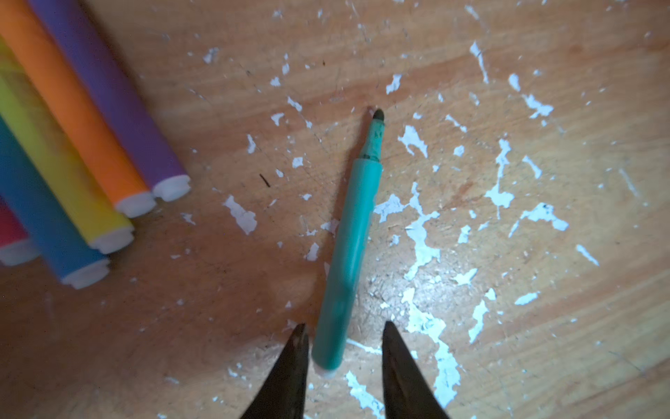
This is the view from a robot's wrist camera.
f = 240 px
Could you work out how far sideways the hand must move to line up with the slim green marker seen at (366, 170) (inches)?
right 0.5 inches

How much further along its pointing direction must the tool tip go to reach the level of the slim green marker?
Options: 1.8 inches | 4.2 inches | 2.7 inches
1.8 inches

My camera shows the slim green marker; should I move up or down in this frame to point straight at it?
Options: down | up
up

